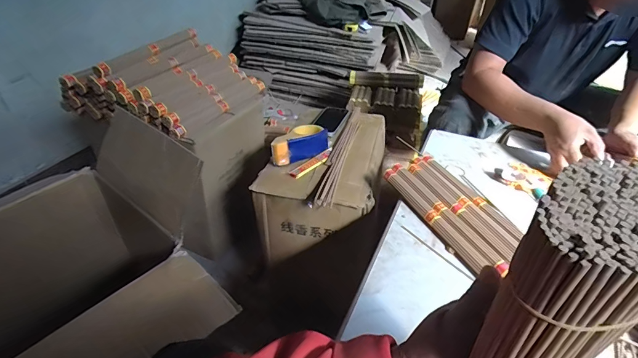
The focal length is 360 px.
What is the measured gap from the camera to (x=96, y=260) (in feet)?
2.728

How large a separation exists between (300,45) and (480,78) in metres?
1.145

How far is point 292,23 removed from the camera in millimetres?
1889

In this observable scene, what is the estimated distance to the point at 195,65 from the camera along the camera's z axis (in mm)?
1001

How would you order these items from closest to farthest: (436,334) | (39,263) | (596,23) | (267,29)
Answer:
1. (436,334)
2. (39,263)
3. (596,23)
4. (267,29)

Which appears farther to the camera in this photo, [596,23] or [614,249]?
[596,23]

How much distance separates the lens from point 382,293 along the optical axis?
54.2cm

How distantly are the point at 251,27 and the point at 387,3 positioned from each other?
0.728 m

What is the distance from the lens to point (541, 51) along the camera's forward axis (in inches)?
37.66

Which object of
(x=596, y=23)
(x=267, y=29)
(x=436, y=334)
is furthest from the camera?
(x=267, y=29)

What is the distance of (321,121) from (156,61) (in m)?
0.469

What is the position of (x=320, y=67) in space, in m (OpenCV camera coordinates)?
(0.008, -0.591, 1.894)

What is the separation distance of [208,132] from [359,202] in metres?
0.427

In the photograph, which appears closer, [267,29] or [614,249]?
[614,249]

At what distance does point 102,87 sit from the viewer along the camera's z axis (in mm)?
845

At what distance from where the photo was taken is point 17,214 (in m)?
0.704

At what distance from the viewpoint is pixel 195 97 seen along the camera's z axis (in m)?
0.932

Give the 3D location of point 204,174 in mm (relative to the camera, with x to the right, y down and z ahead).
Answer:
(-300, -12, 942)

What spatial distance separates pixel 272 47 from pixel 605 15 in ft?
4.833

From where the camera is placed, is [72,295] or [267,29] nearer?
[72,295]

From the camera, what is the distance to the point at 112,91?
2.768ft

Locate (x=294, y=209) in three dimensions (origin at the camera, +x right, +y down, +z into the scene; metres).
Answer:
(-0.056, 0.069, 0.808)

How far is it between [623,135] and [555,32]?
0.333m
